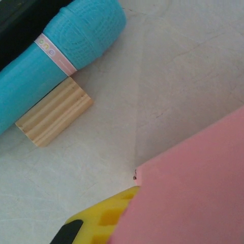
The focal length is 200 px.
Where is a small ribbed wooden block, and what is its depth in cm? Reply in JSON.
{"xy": [52, 119], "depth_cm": 16.7}
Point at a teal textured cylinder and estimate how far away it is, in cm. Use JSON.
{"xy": [60, 56], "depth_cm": 14.9}
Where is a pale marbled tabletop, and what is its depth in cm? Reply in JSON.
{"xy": [197, 61], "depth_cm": 20.6}
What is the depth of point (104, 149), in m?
0.19
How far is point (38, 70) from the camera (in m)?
0.15
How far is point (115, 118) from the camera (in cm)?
19.0
